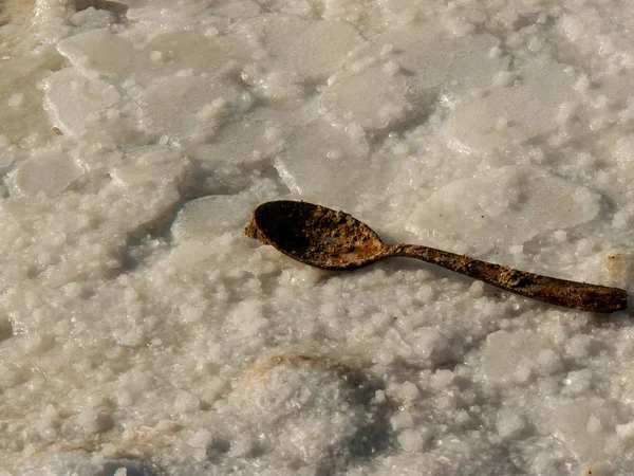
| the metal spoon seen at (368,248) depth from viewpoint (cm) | 54.1 |
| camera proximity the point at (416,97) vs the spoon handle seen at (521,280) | spoon handle seen at (521,280) |
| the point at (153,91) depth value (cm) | 61.8 |
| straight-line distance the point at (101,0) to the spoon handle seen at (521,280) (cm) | 30.0 |
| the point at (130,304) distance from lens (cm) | 52.9 |
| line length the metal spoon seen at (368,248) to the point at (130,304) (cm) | 10.5 |
